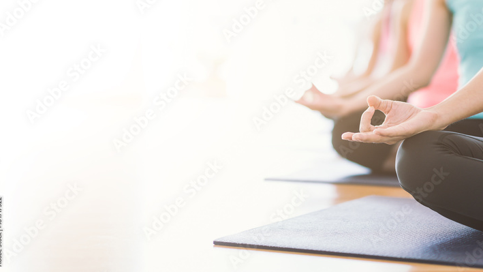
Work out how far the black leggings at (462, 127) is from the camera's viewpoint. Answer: 222.8 cm
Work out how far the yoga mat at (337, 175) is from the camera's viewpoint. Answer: 248.3 cm
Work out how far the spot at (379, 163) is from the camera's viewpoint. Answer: 259.8 cm
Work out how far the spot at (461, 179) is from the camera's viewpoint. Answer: 142.0 cm
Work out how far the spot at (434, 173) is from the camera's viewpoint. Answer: 141.9 cm
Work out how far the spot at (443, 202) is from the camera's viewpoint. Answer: 143.9 cm
